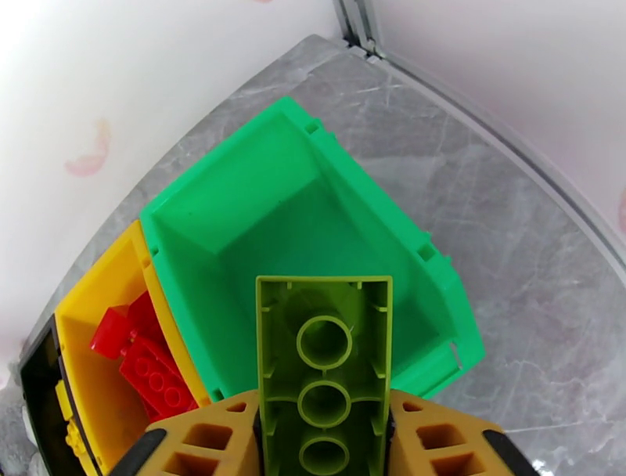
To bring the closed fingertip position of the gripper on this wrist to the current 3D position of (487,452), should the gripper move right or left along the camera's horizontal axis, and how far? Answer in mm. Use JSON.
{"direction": "right", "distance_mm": 34}

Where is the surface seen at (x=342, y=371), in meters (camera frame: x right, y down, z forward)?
(0.005, 0.033, 0.079)

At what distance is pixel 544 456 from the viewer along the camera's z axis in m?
0.138

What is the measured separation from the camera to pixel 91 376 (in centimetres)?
17.9

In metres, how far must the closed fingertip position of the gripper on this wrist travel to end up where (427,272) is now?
0.068

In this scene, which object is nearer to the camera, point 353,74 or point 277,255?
point 277,255

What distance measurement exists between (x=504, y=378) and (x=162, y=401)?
218mm

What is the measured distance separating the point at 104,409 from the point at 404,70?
41.6 centimetres

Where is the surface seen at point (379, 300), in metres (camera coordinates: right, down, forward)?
(0.014, 0.014, 0.078)

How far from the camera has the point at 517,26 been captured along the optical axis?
16.7 centimetres

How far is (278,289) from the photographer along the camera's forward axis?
8.0 cm

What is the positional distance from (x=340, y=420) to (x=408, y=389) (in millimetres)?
96

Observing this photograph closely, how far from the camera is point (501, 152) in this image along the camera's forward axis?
0.218 m

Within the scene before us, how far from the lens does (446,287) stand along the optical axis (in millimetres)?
126

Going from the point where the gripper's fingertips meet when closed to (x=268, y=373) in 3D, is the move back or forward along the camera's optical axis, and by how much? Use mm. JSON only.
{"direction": "back", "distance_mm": 17}

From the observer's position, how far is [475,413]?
0.166 metres

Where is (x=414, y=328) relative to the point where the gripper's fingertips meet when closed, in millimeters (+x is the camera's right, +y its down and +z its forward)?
(56, 5, 104)

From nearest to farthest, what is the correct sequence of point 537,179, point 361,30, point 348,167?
point 348,167 < point 537,179 < point 361,30

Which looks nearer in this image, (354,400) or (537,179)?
(354,400)

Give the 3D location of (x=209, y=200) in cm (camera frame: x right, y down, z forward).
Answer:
(-7.1, -2.5, 20.3)

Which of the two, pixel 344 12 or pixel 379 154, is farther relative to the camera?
pixel 344 12

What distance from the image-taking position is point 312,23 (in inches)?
11.86

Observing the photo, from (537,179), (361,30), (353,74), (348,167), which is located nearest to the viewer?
(348,167)

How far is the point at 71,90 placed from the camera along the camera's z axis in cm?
19.6

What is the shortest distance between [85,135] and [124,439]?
26.2 centimetres

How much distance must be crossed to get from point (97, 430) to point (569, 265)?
0.340 metres

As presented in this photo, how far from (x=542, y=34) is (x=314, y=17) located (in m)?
0.238
